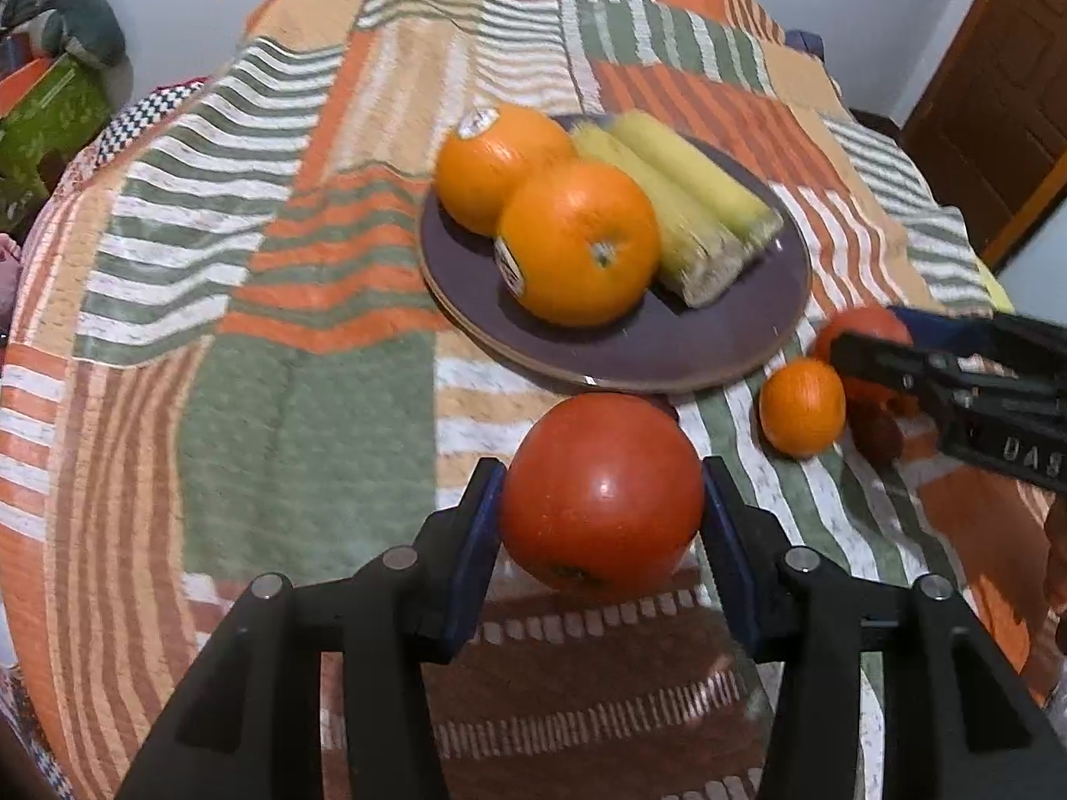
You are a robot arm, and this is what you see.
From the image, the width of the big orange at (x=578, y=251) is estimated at 5.9 centimeters.
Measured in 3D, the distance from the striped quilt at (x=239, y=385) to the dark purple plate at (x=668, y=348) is 17.4 centimeters.
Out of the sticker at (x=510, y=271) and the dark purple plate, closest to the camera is the sticker.
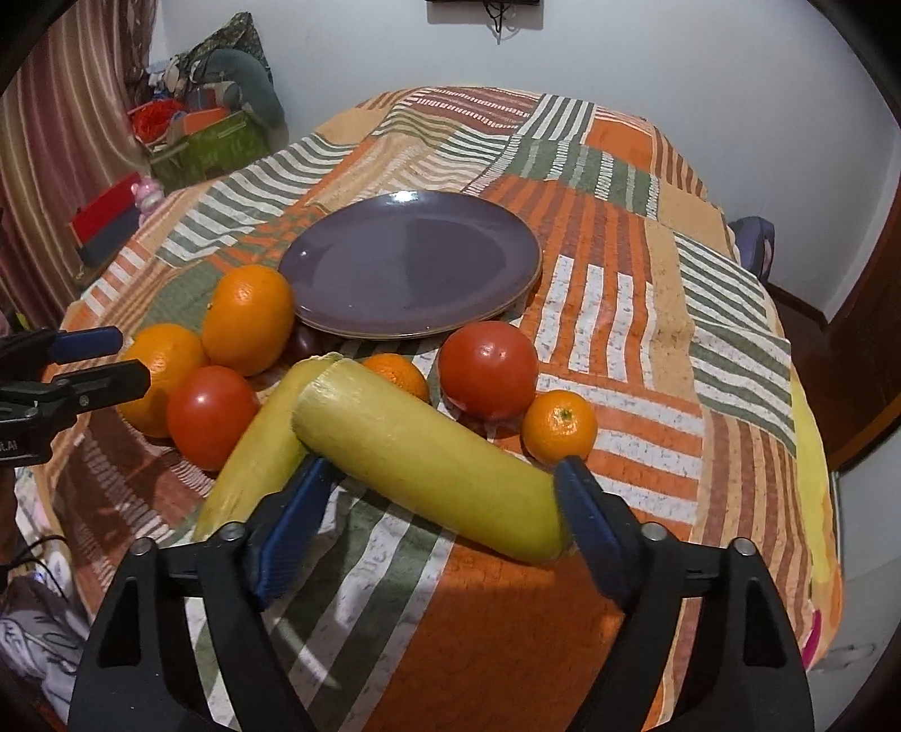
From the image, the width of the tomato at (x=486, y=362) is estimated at 4.4 centimeters.
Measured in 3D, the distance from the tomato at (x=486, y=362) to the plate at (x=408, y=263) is 13.2 centimeters.
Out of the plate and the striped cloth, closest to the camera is the striped cloth.
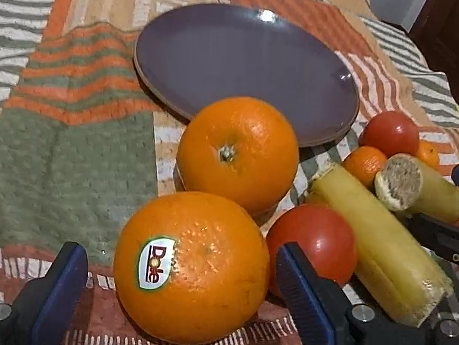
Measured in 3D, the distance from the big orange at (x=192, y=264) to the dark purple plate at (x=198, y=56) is 19.9 centimeters.
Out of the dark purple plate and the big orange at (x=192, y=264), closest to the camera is the big orange.
